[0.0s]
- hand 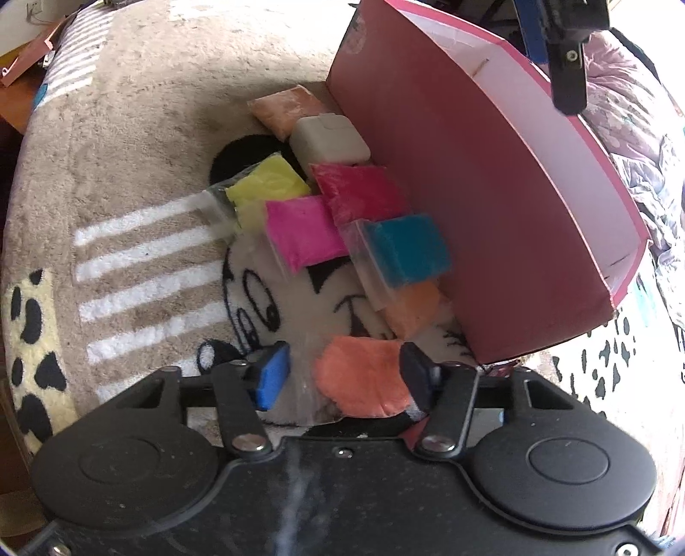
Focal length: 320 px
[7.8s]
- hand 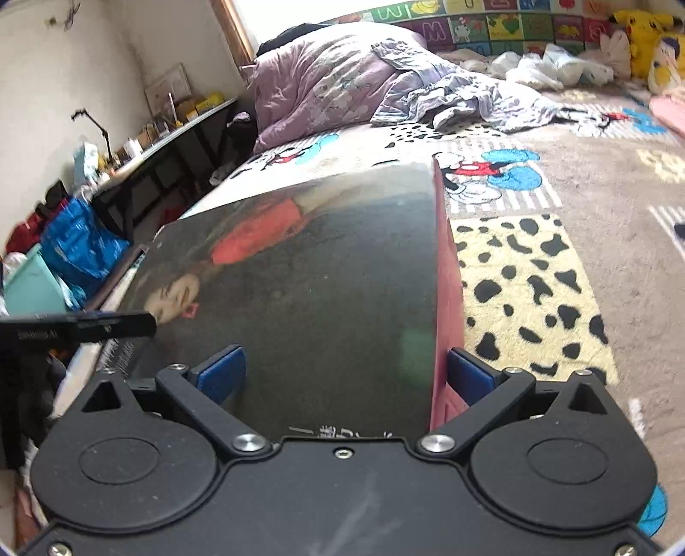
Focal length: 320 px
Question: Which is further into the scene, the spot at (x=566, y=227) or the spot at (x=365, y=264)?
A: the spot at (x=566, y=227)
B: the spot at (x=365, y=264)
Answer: A

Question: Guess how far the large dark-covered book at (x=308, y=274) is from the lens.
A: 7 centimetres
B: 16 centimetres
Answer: B

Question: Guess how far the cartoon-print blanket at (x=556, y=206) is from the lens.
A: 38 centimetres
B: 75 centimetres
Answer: A

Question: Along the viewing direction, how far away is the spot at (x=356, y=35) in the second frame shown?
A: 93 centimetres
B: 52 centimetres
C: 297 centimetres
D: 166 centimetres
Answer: A

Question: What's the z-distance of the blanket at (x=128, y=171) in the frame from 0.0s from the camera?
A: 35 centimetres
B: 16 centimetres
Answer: B

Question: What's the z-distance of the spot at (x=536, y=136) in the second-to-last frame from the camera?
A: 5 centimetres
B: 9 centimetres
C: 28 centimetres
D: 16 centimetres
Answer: C

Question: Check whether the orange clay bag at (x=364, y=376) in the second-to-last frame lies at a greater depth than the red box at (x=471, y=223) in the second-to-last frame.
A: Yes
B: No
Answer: B

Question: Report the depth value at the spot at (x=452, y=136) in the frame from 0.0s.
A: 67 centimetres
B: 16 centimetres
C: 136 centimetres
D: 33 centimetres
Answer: B

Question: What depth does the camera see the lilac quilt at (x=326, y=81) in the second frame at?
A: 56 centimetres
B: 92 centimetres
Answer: B

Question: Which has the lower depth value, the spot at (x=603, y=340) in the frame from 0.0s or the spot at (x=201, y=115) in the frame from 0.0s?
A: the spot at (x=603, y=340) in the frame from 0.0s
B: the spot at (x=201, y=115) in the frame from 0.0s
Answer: B

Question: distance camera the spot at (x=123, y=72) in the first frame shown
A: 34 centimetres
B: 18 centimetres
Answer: B

